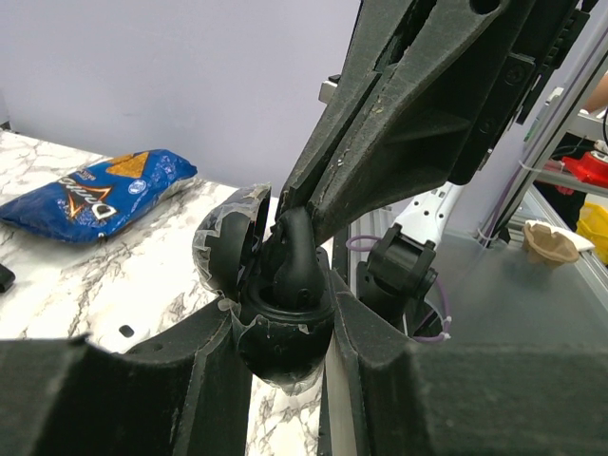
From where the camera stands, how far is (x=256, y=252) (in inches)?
3.72

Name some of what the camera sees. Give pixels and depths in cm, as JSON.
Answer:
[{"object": "charging case", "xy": [283, 334], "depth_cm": 8.1}, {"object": "small black earbud", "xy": [293, 259], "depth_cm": 8.5}]

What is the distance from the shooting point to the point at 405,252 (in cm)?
47.4

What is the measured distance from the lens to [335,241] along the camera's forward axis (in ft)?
2.268

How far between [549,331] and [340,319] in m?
0.680

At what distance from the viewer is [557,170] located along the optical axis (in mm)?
1160

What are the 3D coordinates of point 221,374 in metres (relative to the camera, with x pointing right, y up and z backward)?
(-0.017, -0.028, -0.074)

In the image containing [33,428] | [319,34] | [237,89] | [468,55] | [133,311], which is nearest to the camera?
[33,428]

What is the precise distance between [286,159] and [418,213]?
36.4 cm

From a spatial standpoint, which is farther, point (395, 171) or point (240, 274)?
point (395, 171)

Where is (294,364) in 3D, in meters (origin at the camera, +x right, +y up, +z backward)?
(-0.003, -0.030, -0.085)

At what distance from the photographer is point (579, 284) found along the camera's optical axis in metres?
0.754

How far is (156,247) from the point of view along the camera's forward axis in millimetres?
578

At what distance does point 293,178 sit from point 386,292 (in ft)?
1.466

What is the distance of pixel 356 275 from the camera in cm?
62.3

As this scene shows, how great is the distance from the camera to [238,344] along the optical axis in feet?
0.297

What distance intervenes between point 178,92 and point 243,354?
28.31 inches

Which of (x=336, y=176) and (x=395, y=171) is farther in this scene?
(x=395, y=171)
